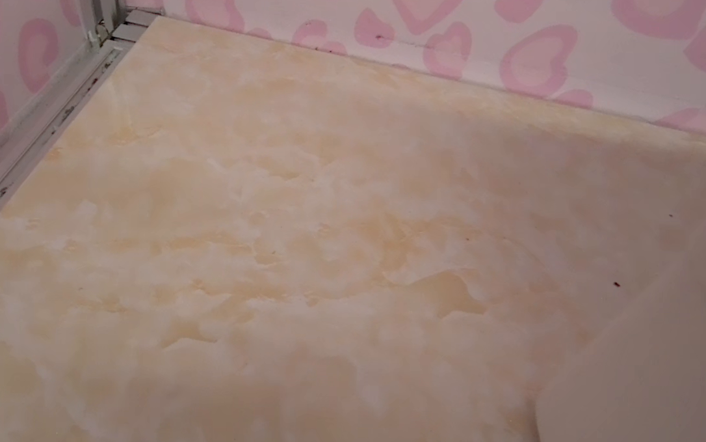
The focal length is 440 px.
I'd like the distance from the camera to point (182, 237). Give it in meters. Maybe 0.24 m.
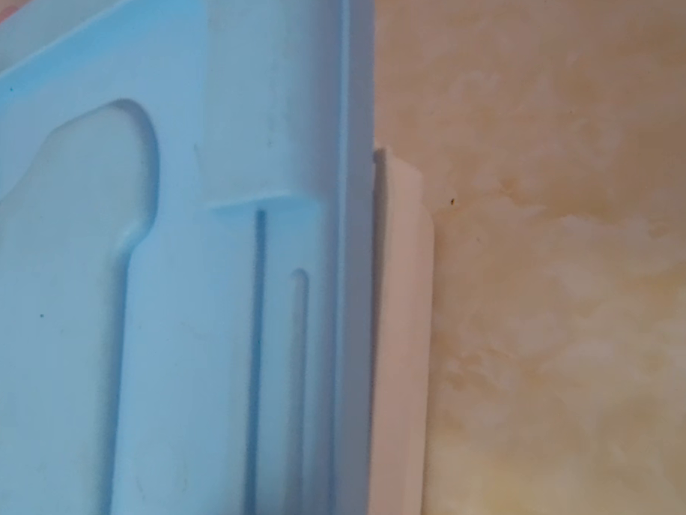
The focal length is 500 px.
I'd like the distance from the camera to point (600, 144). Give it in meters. Maybe 0.25 m.
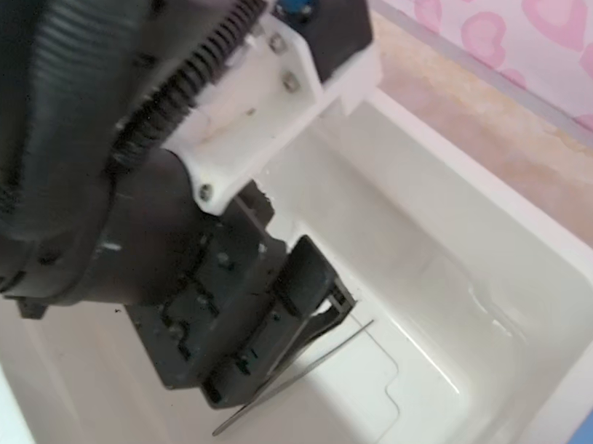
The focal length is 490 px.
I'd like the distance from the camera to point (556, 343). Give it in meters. Maybe 0.24 m.
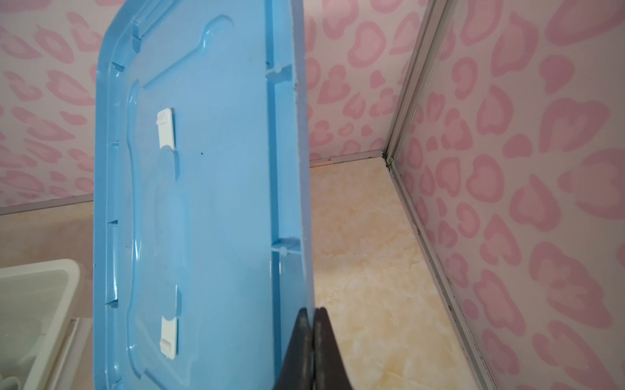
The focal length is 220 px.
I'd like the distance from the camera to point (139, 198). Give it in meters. Maybe 0.18 m.
